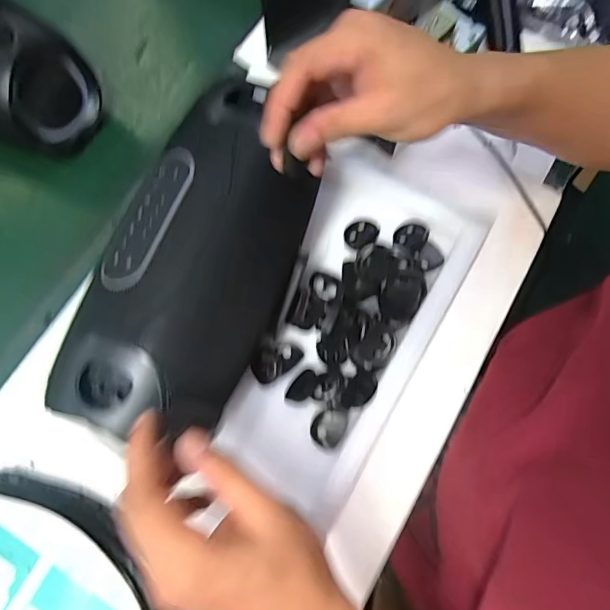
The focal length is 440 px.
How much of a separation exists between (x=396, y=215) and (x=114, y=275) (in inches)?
10.18

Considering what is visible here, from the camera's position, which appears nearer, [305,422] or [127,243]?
[127,243]

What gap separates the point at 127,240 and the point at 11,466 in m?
0.253

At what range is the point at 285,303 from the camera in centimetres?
39.5

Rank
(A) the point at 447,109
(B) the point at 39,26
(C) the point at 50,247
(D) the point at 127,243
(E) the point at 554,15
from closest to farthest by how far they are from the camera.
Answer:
(A) the point at 447,109 → (D) the point at 127,243 → (B) the point at 39,26 → (E) the point at 554,15 → (C) the point at 50,247

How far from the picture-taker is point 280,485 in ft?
1.204

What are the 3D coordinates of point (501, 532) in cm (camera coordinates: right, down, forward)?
(12.4, 14.3, 27.9)

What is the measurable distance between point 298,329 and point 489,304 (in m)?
0.193

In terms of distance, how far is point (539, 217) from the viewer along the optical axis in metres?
0.451

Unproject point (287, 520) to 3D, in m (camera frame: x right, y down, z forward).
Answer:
(-0.010, 0.120, 0.247)

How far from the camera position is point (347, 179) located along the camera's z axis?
1.444 feet

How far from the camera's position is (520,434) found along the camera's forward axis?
294mm

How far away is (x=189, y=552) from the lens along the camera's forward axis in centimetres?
21.7

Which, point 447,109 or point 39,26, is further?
point 39,26

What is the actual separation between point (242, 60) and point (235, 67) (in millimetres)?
12

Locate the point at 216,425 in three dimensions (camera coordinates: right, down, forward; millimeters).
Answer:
(-74, 102, 377)

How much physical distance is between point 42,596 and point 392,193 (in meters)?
0.463

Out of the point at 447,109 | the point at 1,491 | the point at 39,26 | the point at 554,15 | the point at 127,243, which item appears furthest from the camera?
the point at 554,15

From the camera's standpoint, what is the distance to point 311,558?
0.797 feet

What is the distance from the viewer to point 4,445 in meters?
0.404

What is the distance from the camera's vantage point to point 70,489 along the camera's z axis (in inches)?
15.56

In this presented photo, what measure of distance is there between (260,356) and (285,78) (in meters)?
0.226

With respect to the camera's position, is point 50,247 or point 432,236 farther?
point 50,247
